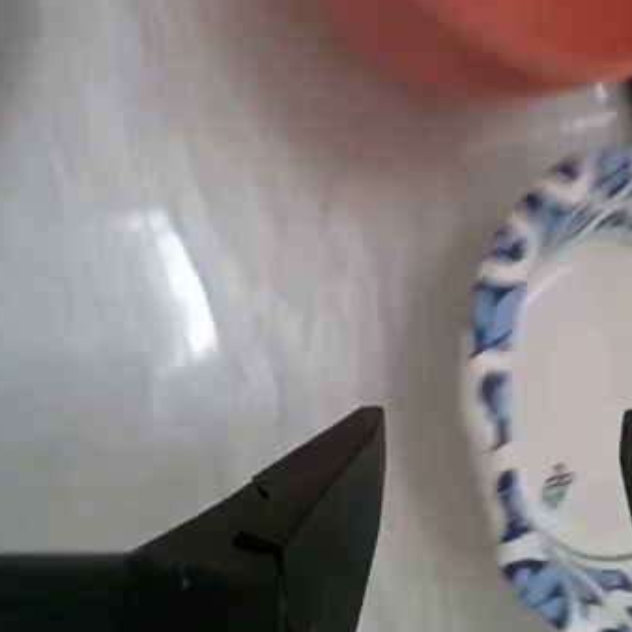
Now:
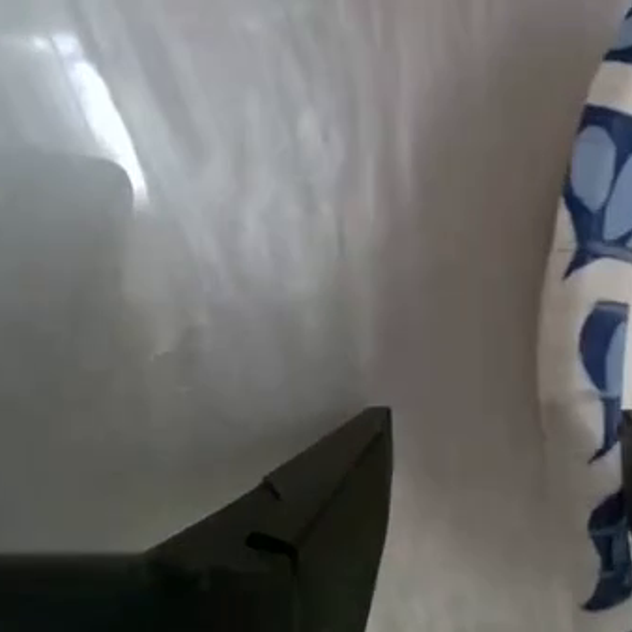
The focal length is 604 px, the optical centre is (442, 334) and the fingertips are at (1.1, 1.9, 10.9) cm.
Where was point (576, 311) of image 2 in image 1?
[475, 377]
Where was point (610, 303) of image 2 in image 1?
[494, 371]
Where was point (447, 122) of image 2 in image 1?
[421, 290]
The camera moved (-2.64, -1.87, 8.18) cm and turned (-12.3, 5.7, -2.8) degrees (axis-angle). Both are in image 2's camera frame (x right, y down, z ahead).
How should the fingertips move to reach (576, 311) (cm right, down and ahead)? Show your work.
Same point in image 1: (475, 377)
Lens distortion: small
Without the rotation = (475, 377) rotated by (12.3, -5.7, 2.8) degrees = (416, 247)
Disparity in x = 416 - 576 = -160 px
Pixels from centre = 416 - 442 = -26 px
Depth = (focal length * move right - pixels from centre * move ahead) / disparity = (604 * (-2.64) - (-26) * 8.18) / (-160) = (-1594.56 - (-212.68)) / (-160) = -1381.88 / (-160) = 8.6 cm
Right of the camera = (x - centre x) * depth / focal length = (576 - 442) * 8.6 / 604 = 1.9 cm
Down from the camera = (y - centre y) * depth / focal length = (311 - 334) * 8.6 / 604 = -0.3 cm
From the fingertips = (right, down, depth) - fingertips = (1.9, -0.3, 8.6) - (1.1, 1.9, 10.9) = (0.8, -2.2, -2.3) cm
Is that point where the fingertips would close? no
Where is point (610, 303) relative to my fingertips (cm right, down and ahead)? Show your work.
Same point in image 1: (494, 371)
Lens distortion: small
Without the rotation = (494, 371) rotated by (12.3, -5.7, 2.8) degrees = (435, 242)
Disparity in x = 435 - 610 = -175 px
Pixels from centre = 435 - 442 = -7 px
Depth = (focal length * move right - pixels from centre * move ahead) / disparity = (604 * (-2.64) - (-7) * 8.18) / (-175) = (-1594.56 - (-57.26)) / (-175) = -1537.3 / (-175) = 8.8 cm
Right of the camera = (x - centre x) * depth / focal length = (610 - 442) * 8.8 / 604 = 2.4 cm
Down from the camera = (y - centre y) * depth / focal length = (303 - 334) * 8.8 / 604 = -0.5 cm
From the fingertips = (right, down, depth) - fingertips = (2.4, -0.5, 8.8) - (1.1, 1.9, 10.9) = (1.3, -2.4, -2.1) cm
Is that point where the fingertips would close? no
